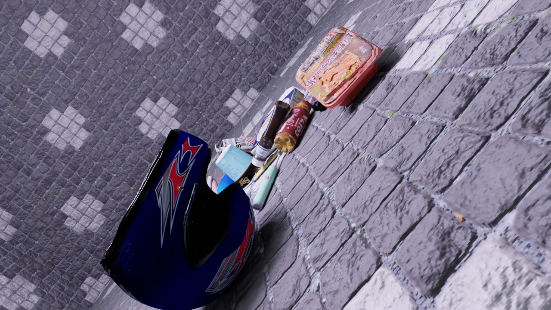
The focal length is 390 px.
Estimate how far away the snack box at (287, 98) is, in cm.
125.0
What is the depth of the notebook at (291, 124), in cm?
125.3
